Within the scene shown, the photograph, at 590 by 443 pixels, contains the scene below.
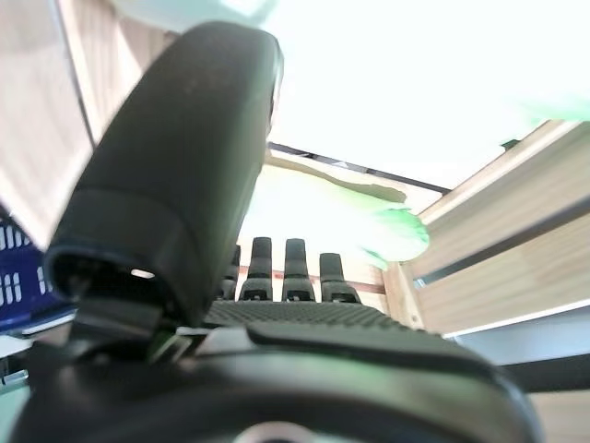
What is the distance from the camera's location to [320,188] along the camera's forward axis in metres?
0.282

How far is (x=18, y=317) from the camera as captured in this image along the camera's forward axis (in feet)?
1.818

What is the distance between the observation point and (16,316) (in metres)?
0.553

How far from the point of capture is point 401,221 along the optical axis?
29.3 cm

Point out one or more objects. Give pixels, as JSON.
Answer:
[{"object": "cabbage", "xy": [369, 222]}]
